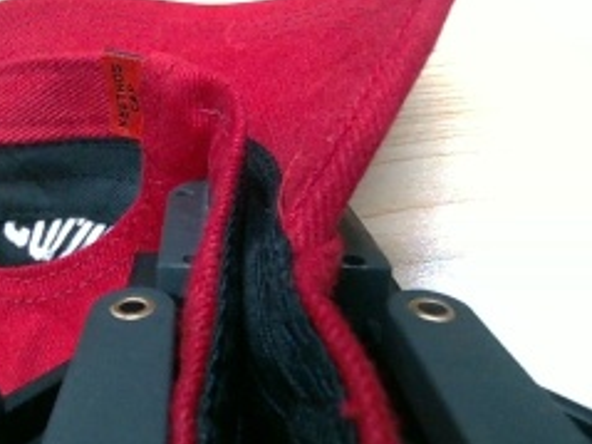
Between the spot at 578,346 and the spot at 489,164, the nearer to the camera turns out to be the spot at 578,346.
From the camera's viewpoint, the closer of the spot at 481,18 and the spot at 407,214 is the spot at 407,214.
The distance between the lens and the spot at 481,246 is fourteen centimetres.
